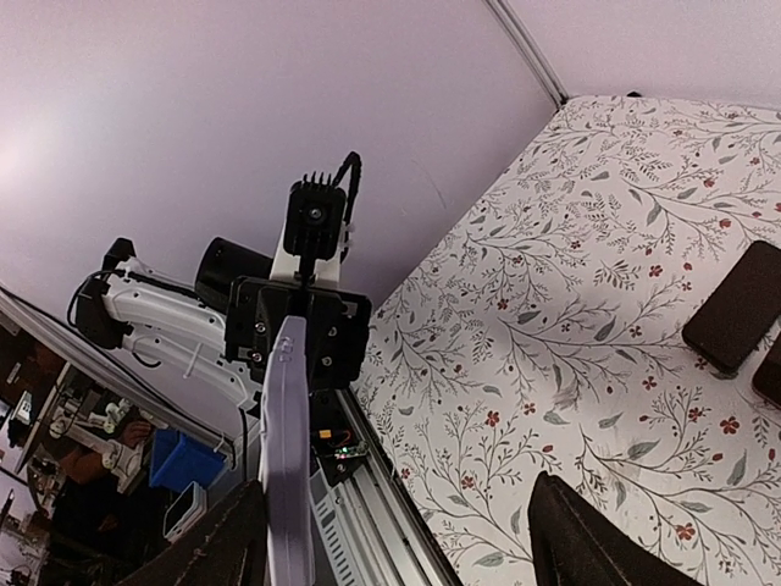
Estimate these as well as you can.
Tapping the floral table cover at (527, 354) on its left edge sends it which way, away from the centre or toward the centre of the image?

Away from the centre.

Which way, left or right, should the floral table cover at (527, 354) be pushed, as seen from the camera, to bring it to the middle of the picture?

Left.

